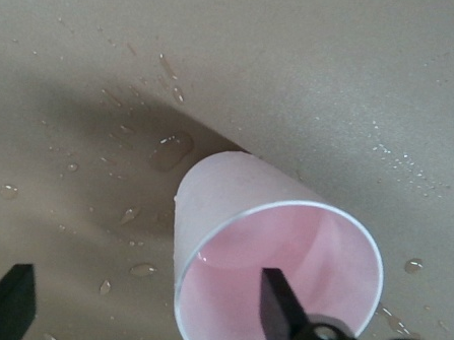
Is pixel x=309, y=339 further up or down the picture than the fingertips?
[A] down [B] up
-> [A] down
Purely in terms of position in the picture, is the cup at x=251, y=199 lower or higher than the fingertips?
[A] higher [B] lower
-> [A] higher
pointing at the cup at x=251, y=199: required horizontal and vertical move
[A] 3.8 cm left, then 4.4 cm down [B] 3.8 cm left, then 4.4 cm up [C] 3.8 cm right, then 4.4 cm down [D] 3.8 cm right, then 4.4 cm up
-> [D] 3.8 cm right, then 4.4 cm up
